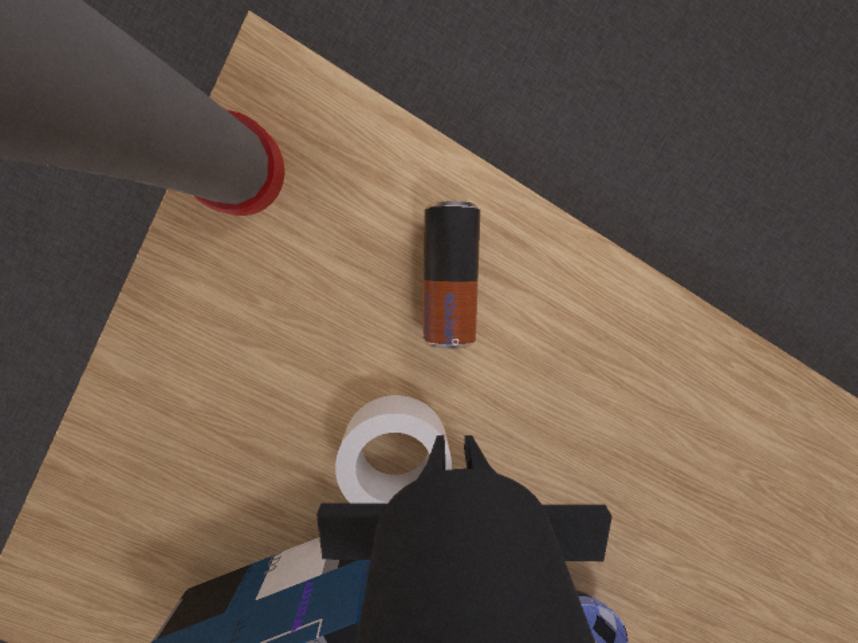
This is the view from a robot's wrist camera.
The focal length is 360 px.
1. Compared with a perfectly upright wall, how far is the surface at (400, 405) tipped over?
~0°.
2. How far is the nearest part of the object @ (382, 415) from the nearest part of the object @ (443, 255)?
~6.8 cm.
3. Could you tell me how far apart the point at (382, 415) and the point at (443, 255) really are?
~16.3 cm.
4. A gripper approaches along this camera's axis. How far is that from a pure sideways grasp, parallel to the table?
~80°.
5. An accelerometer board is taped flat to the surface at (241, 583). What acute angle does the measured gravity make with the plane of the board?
~0°.
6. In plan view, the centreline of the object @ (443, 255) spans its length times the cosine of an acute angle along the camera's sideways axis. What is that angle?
~89°.
